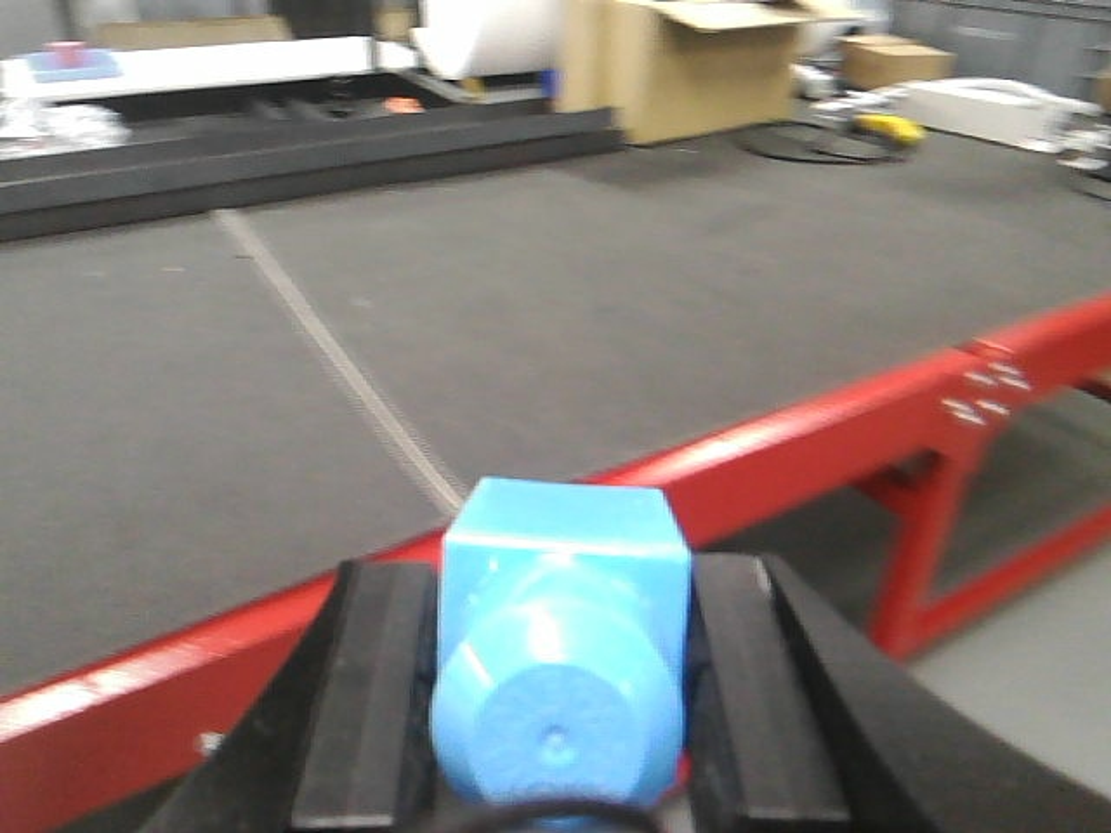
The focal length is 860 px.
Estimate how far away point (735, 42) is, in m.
1.647
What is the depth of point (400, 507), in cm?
70.4
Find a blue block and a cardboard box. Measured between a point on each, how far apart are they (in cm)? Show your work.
Blue block: pixel (559, 556), depth ≈ 10.5 cm
Cardboard box: pixel (695, 63), depth ≈ 161.7 cm
Gap in the image plane ≈ 68.5 cm
Depth gap = 161.7 - 10.5 = 151.2 cm
Total distance = sqrt(gap in the image plane^2 + depth gap^2) = sqrt(68.5^2 + 151.2^2) = 166.0 cm
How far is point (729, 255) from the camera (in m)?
1.177
